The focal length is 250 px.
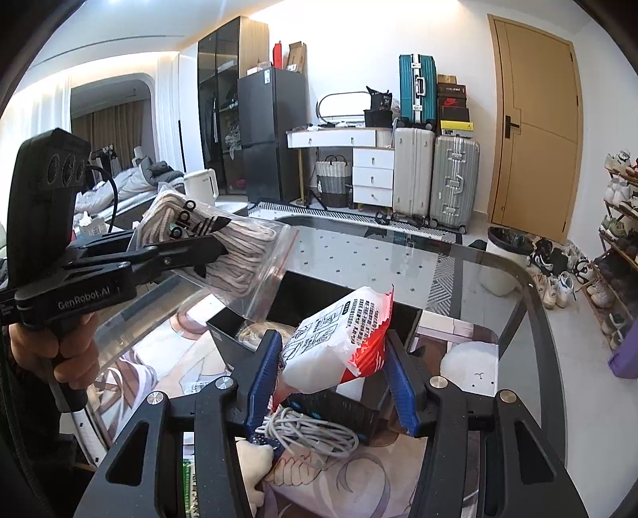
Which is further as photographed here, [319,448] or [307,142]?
[307,142]

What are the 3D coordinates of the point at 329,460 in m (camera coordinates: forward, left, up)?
(0.169, 0.001, -0.159)

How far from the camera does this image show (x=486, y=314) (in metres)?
0.326

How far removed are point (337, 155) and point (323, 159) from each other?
0.204 metres

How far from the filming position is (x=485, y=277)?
424 millimetres

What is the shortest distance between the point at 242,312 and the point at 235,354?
0.058m

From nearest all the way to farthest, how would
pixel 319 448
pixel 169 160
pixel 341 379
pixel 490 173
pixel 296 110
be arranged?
pixel 341 379 → pixel 319 448 → pixel 490 173 → pixel 296 110 → pixel 169 160

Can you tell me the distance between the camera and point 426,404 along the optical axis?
6.8cm

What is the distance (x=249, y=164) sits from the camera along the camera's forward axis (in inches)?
91.79

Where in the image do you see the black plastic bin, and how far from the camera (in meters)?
(350, 410), 0.156 meters

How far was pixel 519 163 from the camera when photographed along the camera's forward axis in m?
1.519

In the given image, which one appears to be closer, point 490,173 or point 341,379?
point 341,379

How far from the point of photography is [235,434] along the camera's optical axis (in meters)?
0.062

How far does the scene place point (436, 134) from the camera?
4.926 ft

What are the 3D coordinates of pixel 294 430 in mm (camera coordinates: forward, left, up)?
(162, 29, -120)

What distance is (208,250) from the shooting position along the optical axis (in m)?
0.148

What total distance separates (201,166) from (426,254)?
3238mm

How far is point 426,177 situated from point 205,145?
265.5 centimetres
